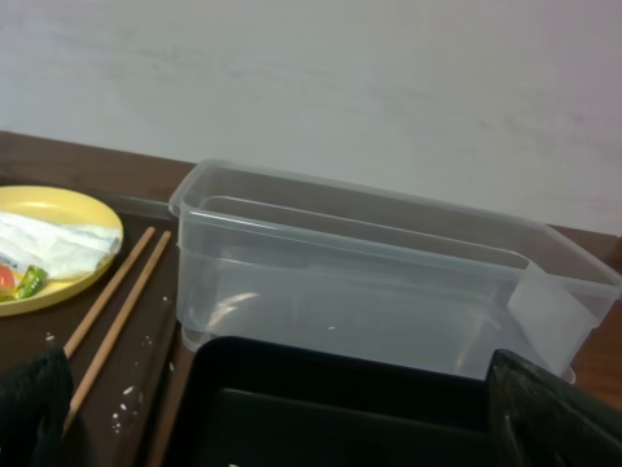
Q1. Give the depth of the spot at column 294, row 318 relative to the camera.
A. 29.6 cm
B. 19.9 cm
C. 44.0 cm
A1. A

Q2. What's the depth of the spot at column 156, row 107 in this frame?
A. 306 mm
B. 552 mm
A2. B

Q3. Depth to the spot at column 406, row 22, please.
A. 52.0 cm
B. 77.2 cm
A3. A

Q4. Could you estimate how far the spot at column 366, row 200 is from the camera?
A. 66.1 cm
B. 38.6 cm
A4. B

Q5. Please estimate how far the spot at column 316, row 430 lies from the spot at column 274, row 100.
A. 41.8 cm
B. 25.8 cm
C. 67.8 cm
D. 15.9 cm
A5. A

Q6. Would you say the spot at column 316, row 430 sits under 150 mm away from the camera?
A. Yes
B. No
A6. B

